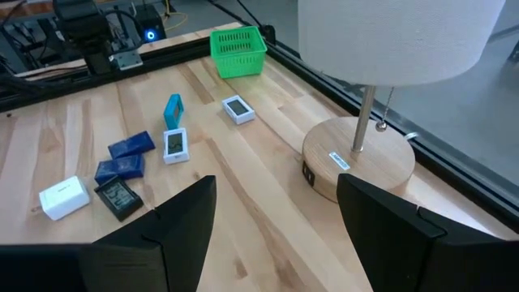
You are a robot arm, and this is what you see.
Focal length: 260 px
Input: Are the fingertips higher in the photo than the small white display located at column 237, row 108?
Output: No.
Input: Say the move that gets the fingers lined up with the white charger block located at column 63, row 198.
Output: Correction is 0.251 m left and 0.120 m down.
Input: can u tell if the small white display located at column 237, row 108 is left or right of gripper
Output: It's left for the small white display located at column 237, row 108.
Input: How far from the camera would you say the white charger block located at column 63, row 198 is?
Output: 0.322 m from the camera.
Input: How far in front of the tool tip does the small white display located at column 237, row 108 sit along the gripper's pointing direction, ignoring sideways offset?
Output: It's 0.357 m.
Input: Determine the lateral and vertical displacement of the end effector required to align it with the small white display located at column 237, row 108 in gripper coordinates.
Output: In gripper coordinates, pointing the fingers straight at the small white display located at column 237, row 108 calls for a shift of 0.047 m left and 0.047 m down.
